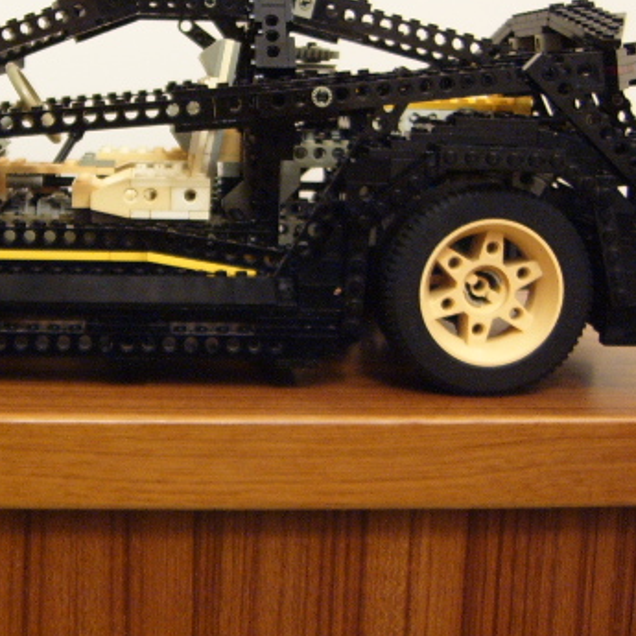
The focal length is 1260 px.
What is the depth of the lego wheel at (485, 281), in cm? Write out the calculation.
Opposite edges: (377, 293), (591, 293)
True size ≈ 8.4 cm
Size in the image = 591 − 377 = 214 px
Distance from the camera = focal length × true size ÷ size in the image = 1260 × 8.4 ÷ 214 = 49.5 cm
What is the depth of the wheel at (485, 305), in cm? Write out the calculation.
Opposite edges: (377, 292), (592, 292)
True size ≈ 8.4 cm
Size in the image = 592 − 377 = 215 px
Distance from the camera = focal length × true size ÷ size in the image = 1260 × 8.4 ÷ 215 = 49.2 cm
